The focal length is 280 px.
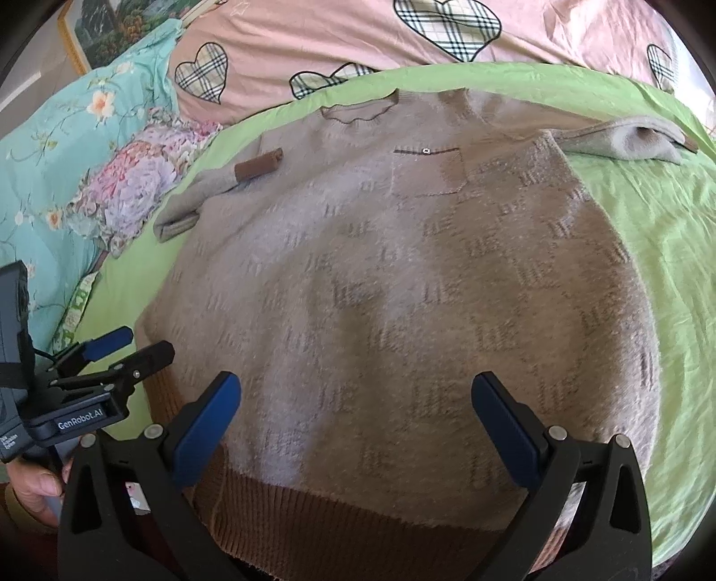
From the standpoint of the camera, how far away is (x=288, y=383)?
6.33 inches

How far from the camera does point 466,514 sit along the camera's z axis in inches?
3.47

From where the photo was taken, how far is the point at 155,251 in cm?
38.5

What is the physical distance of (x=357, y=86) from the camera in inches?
17.13

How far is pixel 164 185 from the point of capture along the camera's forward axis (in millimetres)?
528

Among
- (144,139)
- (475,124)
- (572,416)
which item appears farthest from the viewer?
(144,139)

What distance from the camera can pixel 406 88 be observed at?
15.36 inches

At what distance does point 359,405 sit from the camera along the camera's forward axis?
0.471 ft

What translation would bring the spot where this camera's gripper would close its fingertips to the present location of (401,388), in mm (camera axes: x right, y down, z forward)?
(23, 12, 11)

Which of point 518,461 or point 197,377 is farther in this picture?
point 197,377

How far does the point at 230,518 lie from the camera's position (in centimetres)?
12.1

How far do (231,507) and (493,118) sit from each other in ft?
1.500

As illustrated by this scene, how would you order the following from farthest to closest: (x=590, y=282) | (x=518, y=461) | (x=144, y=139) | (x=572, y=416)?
(x=144, y=139)
(x=590, y=282)
(x=572, y=416)
(x=518, y=461)

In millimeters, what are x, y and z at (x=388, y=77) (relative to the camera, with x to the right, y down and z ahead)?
(64, -426, 413)

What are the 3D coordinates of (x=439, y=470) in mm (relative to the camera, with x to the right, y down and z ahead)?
(39, 82, 107)

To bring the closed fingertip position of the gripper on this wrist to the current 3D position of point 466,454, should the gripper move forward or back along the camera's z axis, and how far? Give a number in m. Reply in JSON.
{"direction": "back", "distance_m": 0.023}

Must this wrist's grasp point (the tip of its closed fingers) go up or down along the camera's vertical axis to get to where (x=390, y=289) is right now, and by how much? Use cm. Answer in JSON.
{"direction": "up", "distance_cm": 4.1}

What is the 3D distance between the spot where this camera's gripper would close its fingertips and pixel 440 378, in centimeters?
4.4

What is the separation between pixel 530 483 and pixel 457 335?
0.098m

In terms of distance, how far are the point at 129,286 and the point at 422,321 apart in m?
0.468

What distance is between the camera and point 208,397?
0.085 m

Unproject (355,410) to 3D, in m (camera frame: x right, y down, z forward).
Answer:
(0.000, 0.063, 0.143)

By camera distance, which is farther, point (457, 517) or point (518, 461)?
point (457, 517)

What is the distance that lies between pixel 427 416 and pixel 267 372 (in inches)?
4.02

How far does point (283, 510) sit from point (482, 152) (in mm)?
345

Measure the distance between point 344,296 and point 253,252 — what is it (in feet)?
0.336

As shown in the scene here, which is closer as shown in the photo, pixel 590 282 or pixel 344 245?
pixel 590 282
